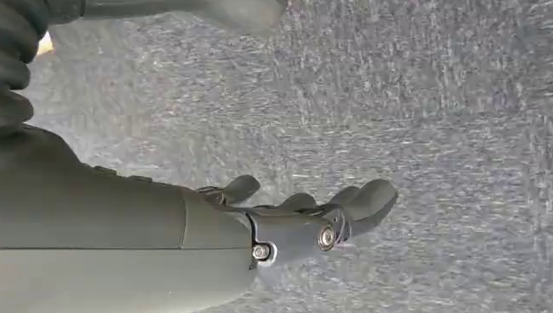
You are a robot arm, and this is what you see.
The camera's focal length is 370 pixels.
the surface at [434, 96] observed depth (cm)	67.9
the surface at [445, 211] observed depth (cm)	74.4
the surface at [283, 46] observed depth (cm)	81.8
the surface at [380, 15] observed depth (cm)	68.3
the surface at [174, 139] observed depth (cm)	112.4
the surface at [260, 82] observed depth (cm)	88.4
